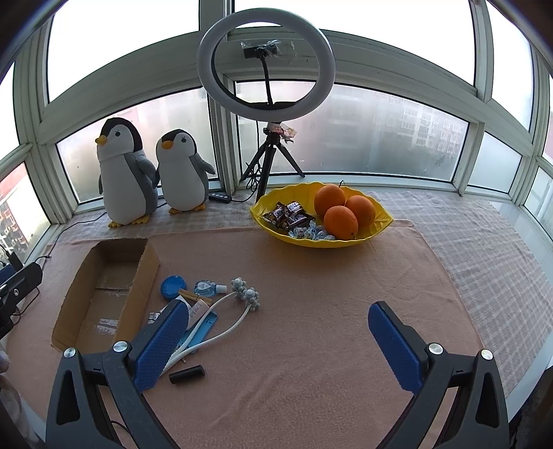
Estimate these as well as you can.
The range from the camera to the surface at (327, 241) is 35.9 centimeters.
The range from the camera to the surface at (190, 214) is 51.9 centimeters.
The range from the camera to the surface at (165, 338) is 8.0 centimeters.
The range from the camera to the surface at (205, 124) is 48.4 centimeters.
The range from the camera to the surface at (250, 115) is 38.6 centimeters.
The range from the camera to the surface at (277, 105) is 36.9 centimeters.
